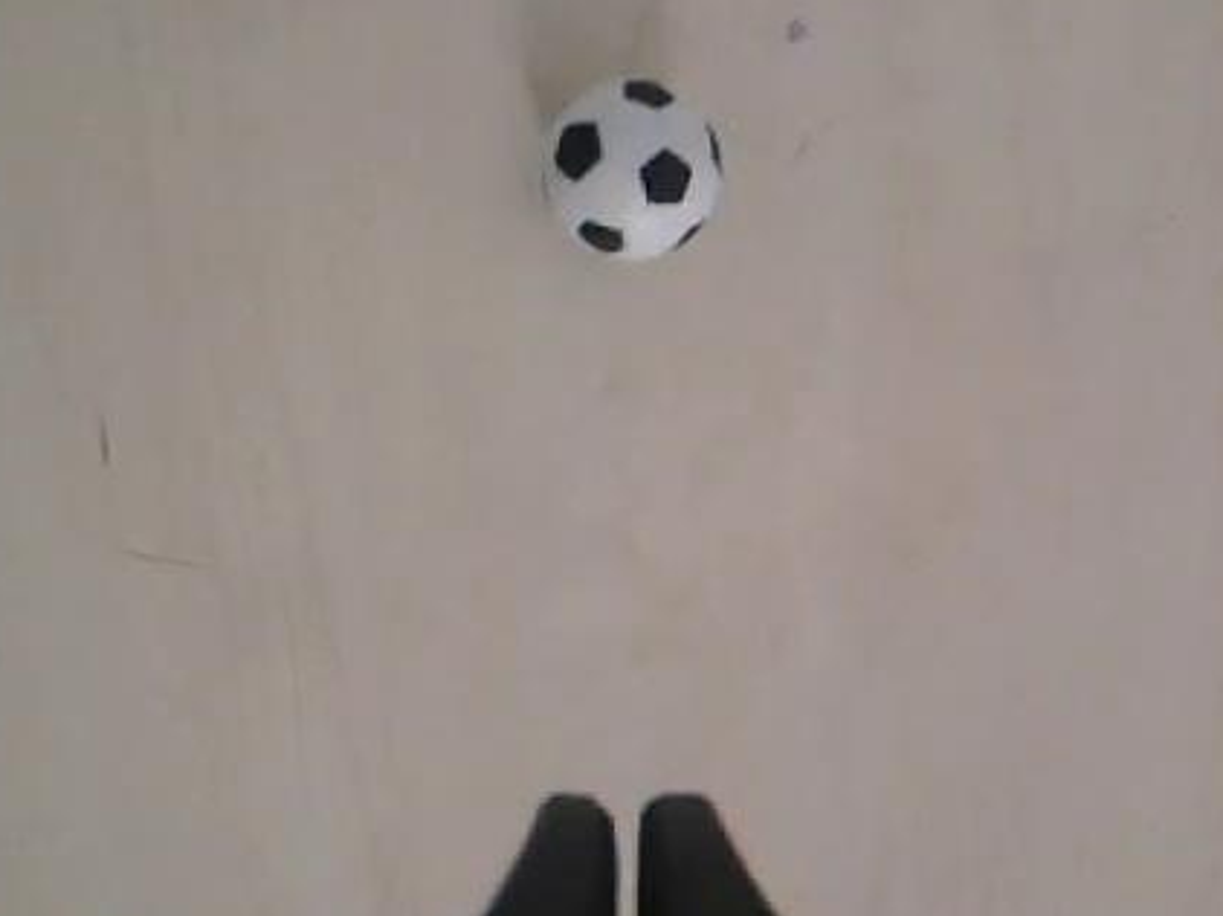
teleop here, will the soccer ball fit between the pads at 5.2 cm open? Answer yes or no.
Yes
